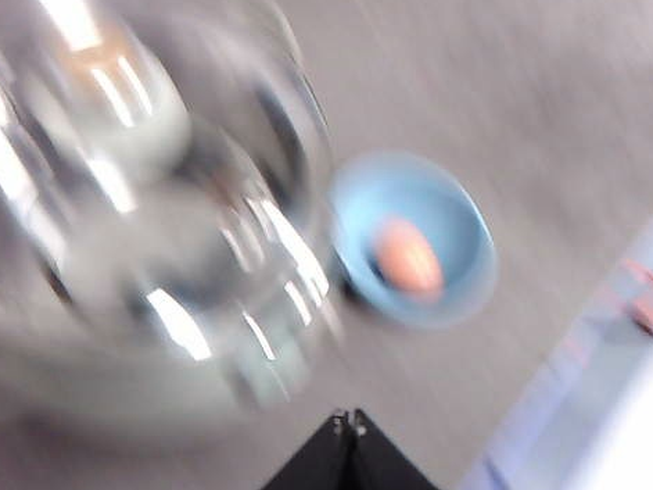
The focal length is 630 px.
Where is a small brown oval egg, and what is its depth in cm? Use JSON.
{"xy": [408, 261], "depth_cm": 48.7}
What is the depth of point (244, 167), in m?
0.402
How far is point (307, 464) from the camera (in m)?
0.104
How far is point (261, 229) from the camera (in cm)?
37.3
